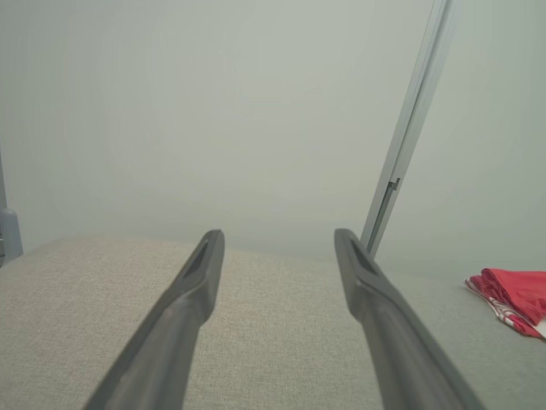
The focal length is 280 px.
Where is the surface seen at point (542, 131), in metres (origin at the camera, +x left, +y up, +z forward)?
(-0.726, 0.199, 0.697)

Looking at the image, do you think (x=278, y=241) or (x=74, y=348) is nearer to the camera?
(x=74, y=348)

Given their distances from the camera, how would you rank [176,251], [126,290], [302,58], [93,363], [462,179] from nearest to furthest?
[93,363], [126,290], [176,251], [302,58], [462,179]

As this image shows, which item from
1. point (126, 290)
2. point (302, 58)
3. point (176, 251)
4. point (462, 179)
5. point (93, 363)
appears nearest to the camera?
point (93, 363)

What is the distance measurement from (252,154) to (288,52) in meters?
0.242

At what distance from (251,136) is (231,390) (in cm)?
55.6

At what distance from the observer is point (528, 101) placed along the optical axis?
675 millimetres

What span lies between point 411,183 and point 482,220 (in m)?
0.255

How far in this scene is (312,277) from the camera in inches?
16.75

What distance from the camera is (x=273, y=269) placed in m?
0.436

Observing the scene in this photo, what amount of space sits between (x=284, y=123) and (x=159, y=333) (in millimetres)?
652

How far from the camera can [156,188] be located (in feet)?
2.328

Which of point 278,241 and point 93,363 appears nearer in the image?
point 93,363

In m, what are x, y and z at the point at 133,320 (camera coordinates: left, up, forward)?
(0.142, -0.119, 0.283)

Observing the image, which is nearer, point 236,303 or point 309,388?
point 309,388

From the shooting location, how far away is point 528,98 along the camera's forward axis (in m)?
0.673

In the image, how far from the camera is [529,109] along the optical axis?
2.234 ft

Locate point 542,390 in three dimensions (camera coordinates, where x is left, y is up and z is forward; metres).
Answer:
(-0.293, -0.201, 0.262)

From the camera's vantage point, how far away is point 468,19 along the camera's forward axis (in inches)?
24.62

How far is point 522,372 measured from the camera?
0.284 metres

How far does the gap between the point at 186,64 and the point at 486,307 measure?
745 millimetres

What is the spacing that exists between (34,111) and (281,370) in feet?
2.540

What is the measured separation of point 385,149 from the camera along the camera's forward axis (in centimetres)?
70.7
